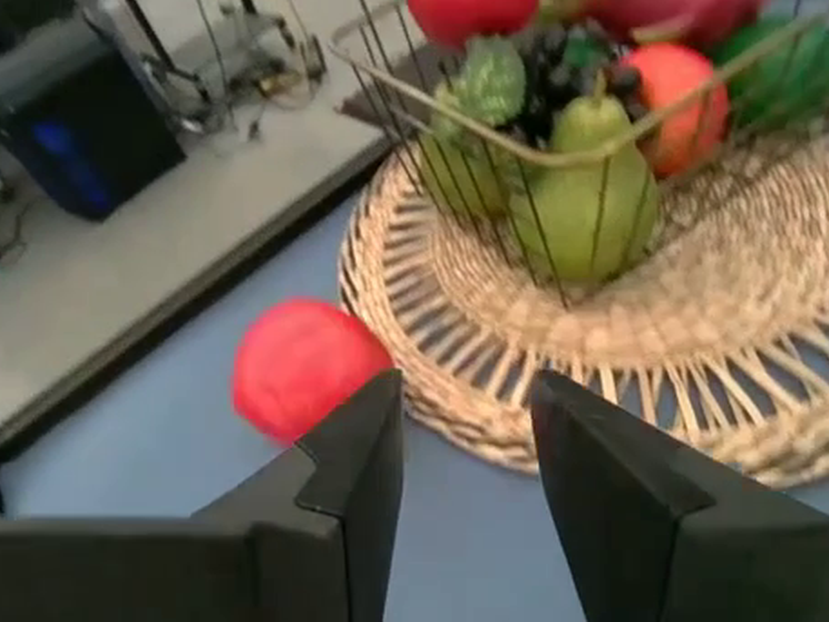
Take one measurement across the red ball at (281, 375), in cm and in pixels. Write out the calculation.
Real span ≈ 7.1 cm
Edges: (236, 410), (357, 317)
Span in the image = sqrt((357 - 236)^2 + (410 - 317)^2) = 153 px
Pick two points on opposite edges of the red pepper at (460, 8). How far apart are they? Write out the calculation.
Real span ≈ 7.1 cm
Edges: (409, 8), (536, 8)
Span in the image = 536 - 409 = 127 px
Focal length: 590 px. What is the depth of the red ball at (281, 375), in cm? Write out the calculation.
Depth = focal length * real span / span in the image = 590 * 7.1 / 153 = 27.4 cm
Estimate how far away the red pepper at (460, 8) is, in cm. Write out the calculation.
Depth = focal length * real span / span in the image = 590 * 7.1 / 127 = 33.0 cm
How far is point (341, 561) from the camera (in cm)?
6.0
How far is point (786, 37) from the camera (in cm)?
30.4
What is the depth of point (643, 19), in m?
0.35
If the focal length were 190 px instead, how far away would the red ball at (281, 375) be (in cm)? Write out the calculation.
Depth = focal length * real span / span in the image = 190 * 7.1 / 153 = 8.8 cm
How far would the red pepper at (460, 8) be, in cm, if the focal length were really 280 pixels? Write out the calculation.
Depth = focal length * real span / span in the image = 280 * 7.1 / 127 = 15.7 cm
